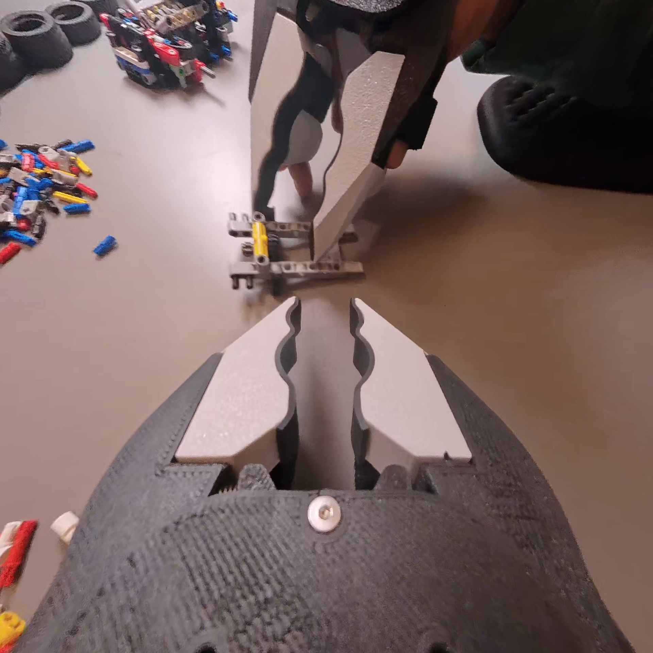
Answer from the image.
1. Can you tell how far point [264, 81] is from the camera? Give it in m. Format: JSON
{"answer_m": 0.147}
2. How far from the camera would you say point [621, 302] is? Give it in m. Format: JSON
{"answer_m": 0.195}
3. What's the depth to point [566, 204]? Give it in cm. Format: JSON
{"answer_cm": 22.8}
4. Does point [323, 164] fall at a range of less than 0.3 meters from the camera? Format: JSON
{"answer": true}
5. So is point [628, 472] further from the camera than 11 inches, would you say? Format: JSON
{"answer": false}
